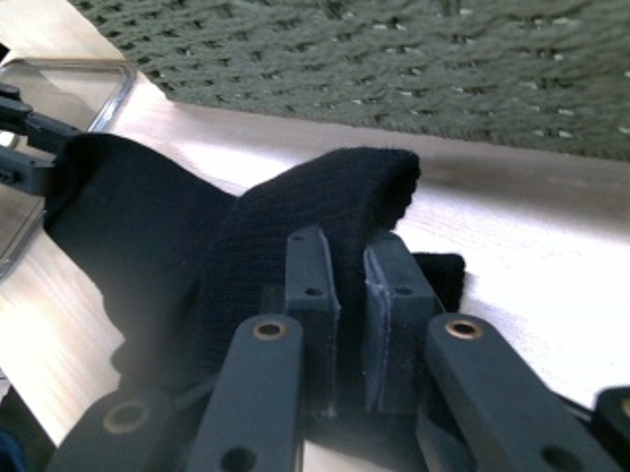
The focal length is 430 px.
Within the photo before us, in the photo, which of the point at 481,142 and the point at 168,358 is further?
the point at 168,358

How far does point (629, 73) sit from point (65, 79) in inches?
17.31

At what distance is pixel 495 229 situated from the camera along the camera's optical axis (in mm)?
151

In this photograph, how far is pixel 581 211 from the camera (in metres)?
0.141

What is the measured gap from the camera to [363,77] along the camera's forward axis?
0.166 meters

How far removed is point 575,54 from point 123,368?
0.209 meters

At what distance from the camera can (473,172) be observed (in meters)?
0.164

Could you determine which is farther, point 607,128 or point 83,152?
point 83,152

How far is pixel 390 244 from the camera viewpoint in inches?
3.77

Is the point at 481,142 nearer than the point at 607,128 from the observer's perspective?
No

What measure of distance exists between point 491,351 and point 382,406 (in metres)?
0.026

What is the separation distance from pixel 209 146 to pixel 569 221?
186mm

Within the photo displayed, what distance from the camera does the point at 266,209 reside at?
5.11 inches

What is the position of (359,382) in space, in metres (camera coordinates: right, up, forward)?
(0.009, -0.032, 0.093)

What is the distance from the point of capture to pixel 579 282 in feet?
0.434

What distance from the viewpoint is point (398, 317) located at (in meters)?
0.075

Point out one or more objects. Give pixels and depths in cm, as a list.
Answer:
- fabric (349,187): 10.8 cm

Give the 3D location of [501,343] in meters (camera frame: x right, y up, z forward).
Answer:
(0.028, -0.016, 0.066)
